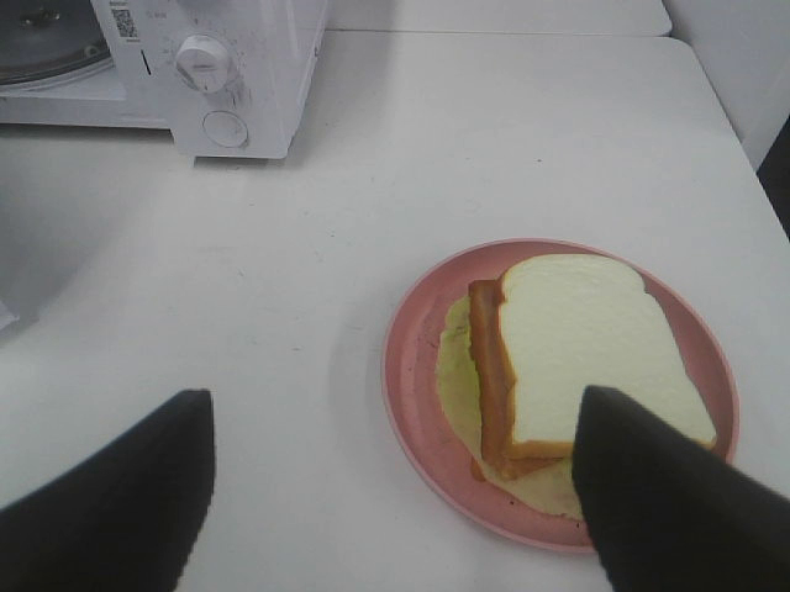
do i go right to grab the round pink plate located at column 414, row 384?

Yes

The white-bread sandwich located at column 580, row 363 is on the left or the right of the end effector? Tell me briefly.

From what I can see, right.

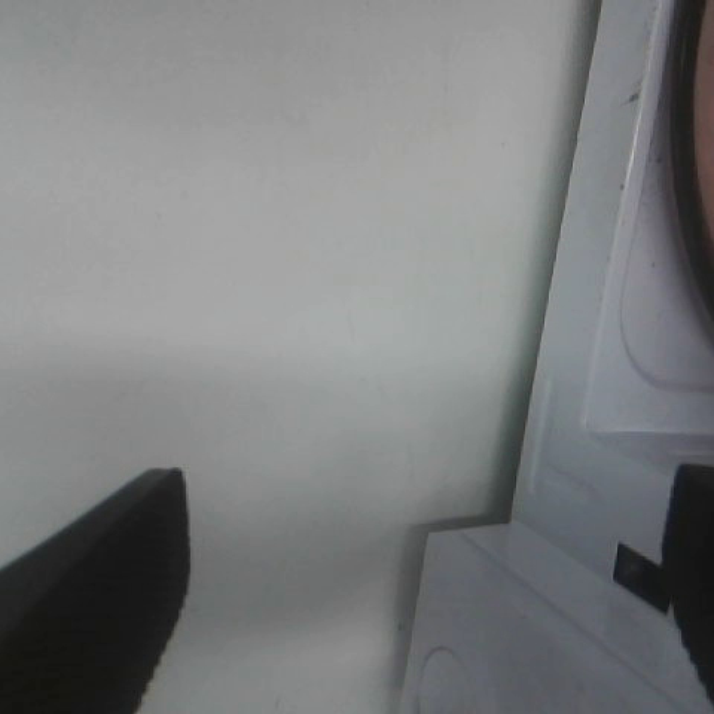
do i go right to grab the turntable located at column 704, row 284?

Yes

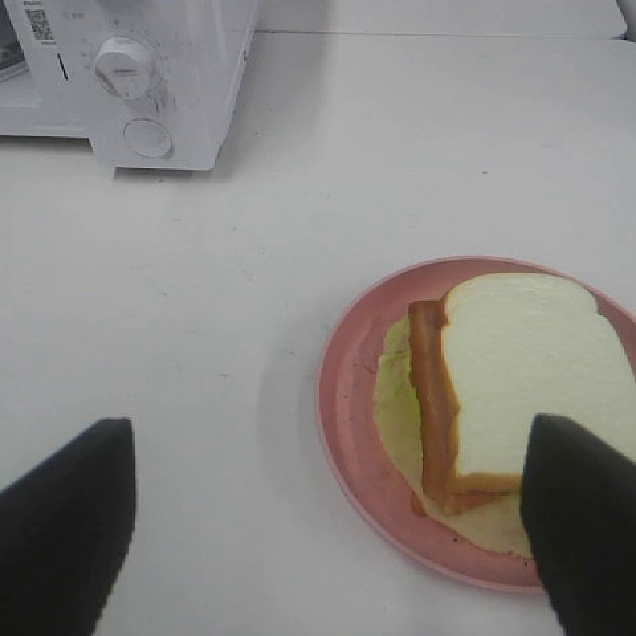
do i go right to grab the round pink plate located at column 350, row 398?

Yes

